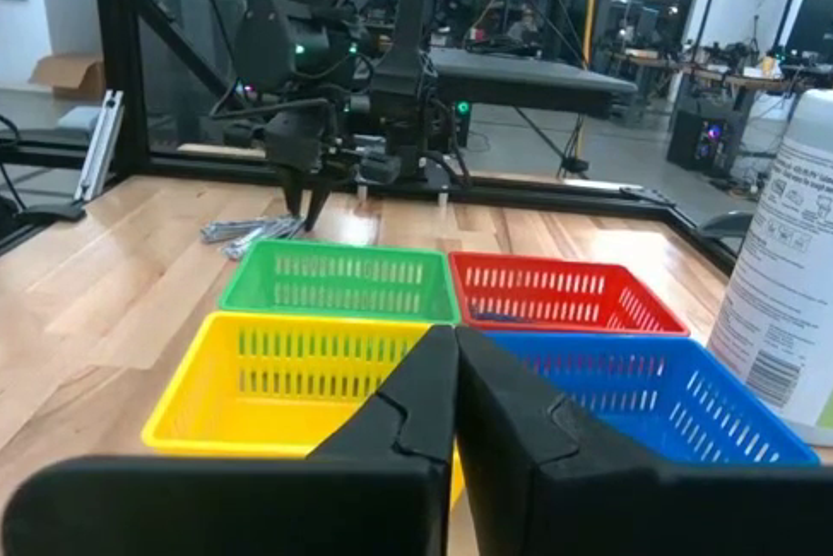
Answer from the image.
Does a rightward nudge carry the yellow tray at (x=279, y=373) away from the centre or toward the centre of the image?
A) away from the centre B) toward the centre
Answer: B)
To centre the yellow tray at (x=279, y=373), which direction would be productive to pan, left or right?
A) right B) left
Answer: B)
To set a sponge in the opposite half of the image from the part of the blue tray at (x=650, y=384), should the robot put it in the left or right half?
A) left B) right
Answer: A)
